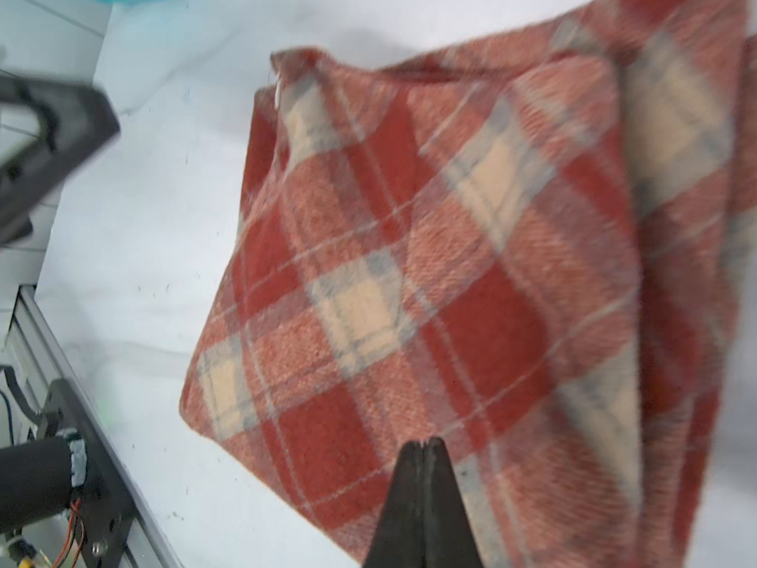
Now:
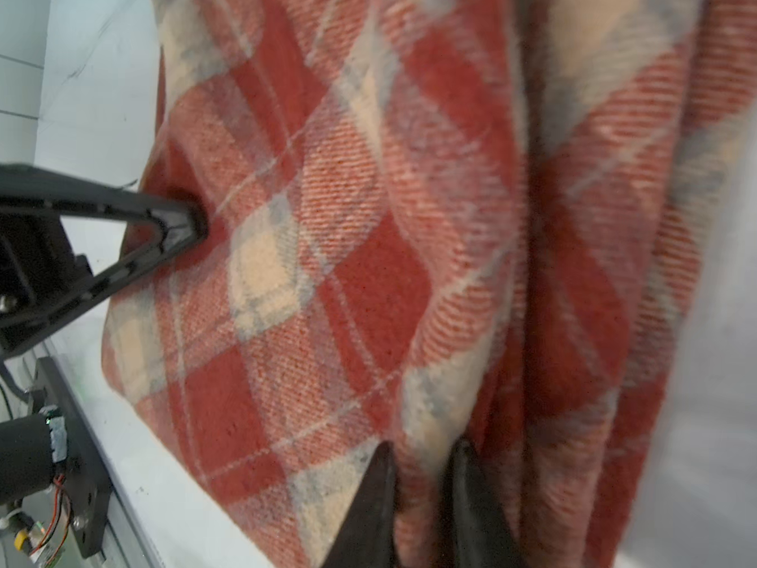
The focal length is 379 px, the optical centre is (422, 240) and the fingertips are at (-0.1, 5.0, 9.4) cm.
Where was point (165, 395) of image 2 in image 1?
[260, 432]
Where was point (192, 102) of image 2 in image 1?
[310, 166]
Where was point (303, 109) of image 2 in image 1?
[412, 185]
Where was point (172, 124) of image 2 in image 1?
[289, 181]
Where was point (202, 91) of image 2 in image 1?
[320, 160]
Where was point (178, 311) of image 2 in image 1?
[255, 357]
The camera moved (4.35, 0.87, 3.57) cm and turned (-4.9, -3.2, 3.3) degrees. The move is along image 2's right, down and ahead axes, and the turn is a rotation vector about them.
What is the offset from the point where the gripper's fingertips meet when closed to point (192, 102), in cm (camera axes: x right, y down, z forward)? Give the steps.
In image 1: (310, 166)
Lens distortion: small
With the camera's turn undone = (310, 166) rotated by (4.9, 3.2, -3.3) degrees = (326, 139)
Disparity in x = 326 − 192 = 134 px
Pixels from centre = 326 − 422 = -96 px
Depth = (focal length × move right − pixels from centre × move ahead) / disparity = (379 × 4.35 − (-96) × 3.57) / 134 = (1648.65 − (-342.72)) / 134 = 1991.37 / 134 = 14.9 cm
Right of the camera ≈ -9.1 cm
Down from the camera ≈ -5.1 cm
From the fingertips = (right, down, depth) − fingertips = (-9.1, -5.1, 14.9) − (-0.1, 5.0, 9.4) = (-9.0, -10.1, 5.5) cm
Would closing now pinch that exact spot? no
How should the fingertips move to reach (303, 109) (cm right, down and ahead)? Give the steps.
In image 1: (412, 185)
Lens distortion: small
With the camera's turn undone = (412, 185) rotated by (4.9, 3.2, -3.3) degrees = (429, 151)
Disparity in x = 429 − 303 = 126 px
Pixels from centre = 429 − 422 = 7 px
Depth = (focal length × move right − pixels from centre × move ahead) / disparity = (379 × 4.35 − 7 × 3.57) / 126 = (1648.65 − 24.99) / 126 = 1623.66 / 126 = 12.9 cm
Right of the camera ≈ -4.1 cm
Down from the camera ≈ -4.2 cm
From the fingertips = (right, down, depth) − fingertips = (-4.1, -4.2, 12.9) − (-0.1, 5.0, 9.4) = (-4.0, -9.2, 3.5) cm
Would closing now pinch that exact spot? no
